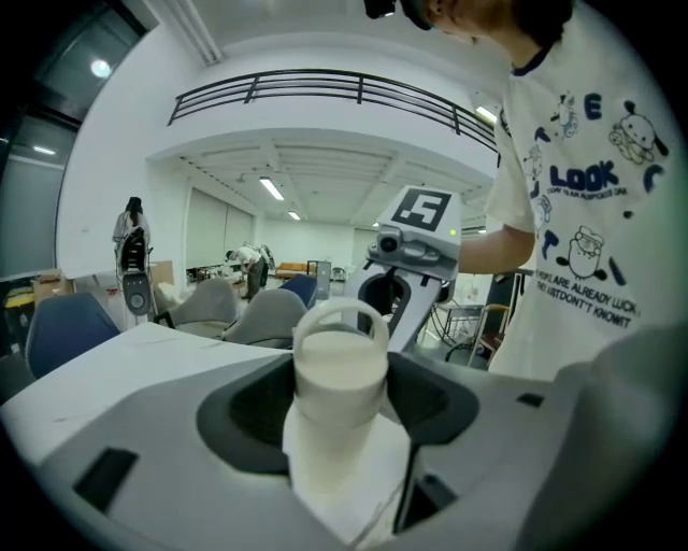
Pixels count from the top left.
Which is farther out, the spot at pixel (404,300) or the spot at pixel (357,138)?
Answer: spot at pixel (357,138)
Can you estimate how far the spot at pixel (206,182) is from the spot at pixel (404,300), in metres? Leave out the unit.
Answer: 4.59
How much distance lies between the spot at pixel (225,191) and the spot at pixel (405,256), point to point, in metres? Leave out the unit.
Answer: 5.11
Please report the distance between the lens and the spot at pixel (432,153). (in metres) Leave out the unit.
Answer: 1.55
How far does the spot at pixel (333,259) sit from the spot at pixel (357,138), in metres? Leave out the unit.
Answer: 4.29
